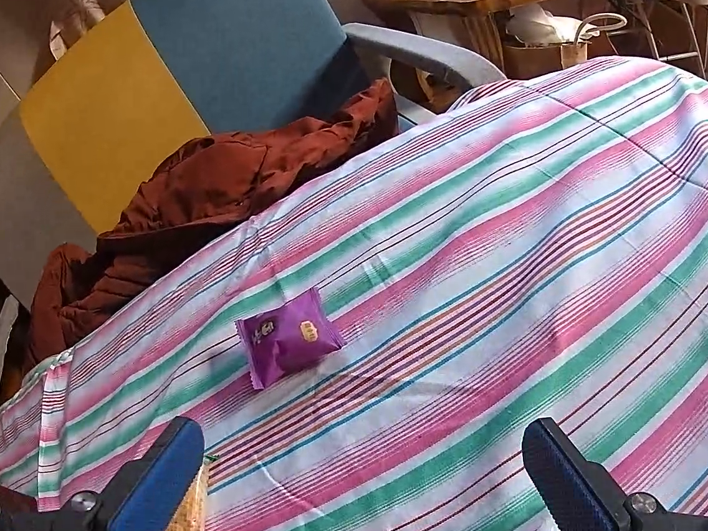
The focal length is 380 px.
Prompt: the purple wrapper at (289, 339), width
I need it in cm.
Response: about 5.9 cm

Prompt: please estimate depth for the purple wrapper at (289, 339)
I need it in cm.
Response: about 23.3 cm

